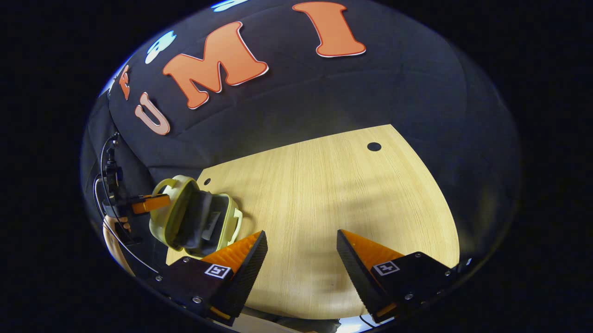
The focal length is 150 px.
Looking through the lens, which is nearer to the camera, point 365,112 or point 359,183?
point 359,183

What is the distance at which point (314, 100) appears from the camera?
0.46 m

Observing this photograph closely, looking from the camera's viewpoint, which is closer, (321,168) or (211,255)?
(211,255)

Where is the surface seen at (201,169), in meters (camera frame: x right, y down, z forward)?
(-0.613, -0.006, 0.826)

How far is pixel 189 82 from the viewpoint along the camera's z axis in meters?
0.33

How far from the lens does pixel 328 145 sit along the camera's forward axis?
0.57 meters

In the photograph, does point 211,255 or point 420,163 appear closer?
point 211,255

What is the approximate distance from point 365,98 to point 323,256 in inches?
22.73

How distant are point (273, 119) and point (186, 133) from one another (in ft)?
1.42

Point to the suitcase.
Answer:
(197, 217)

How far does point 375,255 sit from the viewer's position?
0.08 m

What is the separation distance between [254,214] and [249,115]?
0.40 metres

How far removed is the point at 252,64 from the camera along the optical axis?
1.069 feet

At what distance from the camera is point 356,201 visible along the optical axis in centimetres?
37.9

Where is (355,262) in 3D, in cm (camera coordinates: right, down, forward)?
(4.3, 7.7, 8.5)

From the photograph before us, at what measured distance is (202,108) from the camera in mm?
442

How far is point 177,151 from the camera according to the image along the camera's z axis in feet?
2.10

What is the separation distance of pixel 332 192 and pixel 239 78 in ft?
1.64
